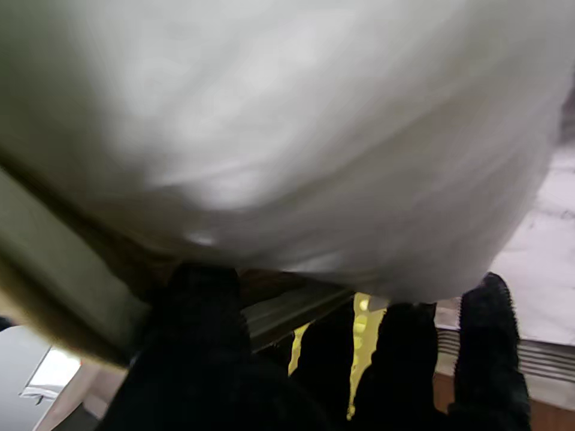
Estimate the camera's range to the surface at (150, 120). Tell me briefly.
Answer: The surface at (150, 120) is at a depth of 6.5 cm.
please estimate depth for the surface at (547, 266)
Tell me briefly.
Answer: The range from the camera to the surface at (547, 266) is 21.8 cm.
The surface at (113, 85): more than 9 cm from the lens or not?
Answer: no
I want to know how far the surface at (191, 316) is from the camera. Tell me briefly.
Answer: In this image, the depth of the surface at (191, 316) is roughly 7.2 cm.
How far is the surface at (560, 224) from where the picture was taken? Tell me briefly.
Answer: The distance between the lens and the surface at (560, 224) is 18.0 cm.
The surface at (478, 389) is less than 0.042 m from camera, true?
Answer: no
